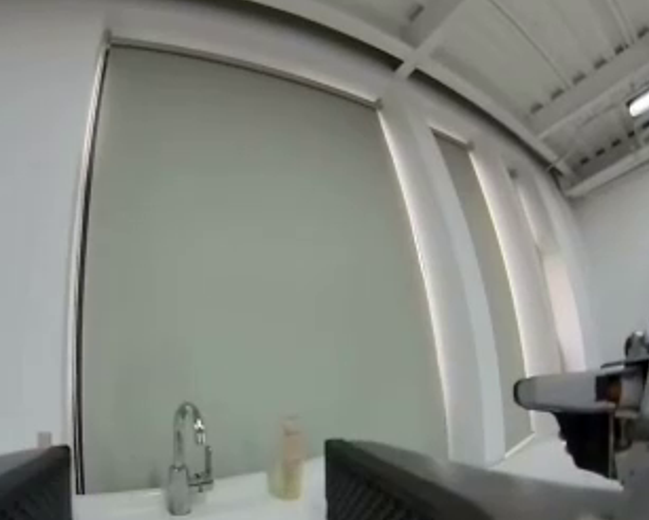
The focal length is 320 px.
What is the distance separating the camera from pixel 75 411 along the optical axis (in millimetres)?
583

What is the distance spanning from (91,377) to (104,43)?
4.356ft

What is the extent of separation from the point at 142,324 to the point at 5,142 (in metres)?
0.686

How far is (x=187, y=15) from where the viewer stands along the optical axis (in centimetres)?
115.0

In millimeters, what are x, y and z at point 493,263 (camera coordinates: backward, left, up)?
(-2182, -1129, -7)

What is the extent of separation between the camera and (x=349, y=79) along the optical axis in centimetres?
177.2

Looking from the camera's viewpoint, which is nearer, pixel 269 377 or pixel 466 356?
pixel 269 377

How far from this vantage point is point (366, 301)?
4.440 ft

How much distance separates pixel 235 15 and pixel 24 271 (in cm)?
150.7

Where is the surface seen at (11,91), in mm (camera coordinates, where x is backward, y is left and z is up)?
(-615, 907, 586)

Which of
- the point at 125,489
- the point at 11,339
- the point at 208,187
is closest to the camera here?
the point at 11,339

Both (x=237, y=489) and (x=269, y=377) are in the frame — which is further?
(x=269, y=377)

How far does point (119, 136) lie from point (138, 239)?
0.430m

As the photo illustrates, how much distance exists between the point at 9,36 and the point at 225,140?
0.956 m

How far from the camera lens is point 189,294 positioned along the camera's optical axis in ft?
2.956

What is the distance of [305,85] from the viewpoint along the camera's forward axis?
1.695 m

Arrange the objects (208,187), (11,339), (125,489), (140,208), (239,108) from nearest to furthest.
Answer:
(11,339), (125,489), (140,208), (208,187), (239,108)

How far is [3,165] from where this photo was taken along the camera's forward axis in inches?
21.48

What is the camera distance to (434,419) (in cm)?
139.8

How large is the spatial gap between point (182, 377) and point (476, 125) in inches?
105.56

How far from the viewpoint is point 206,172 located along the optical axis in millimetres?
1101

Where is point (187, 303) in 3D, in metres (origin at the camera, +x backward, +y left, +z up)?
(-0.886, 0.407, -0.130)
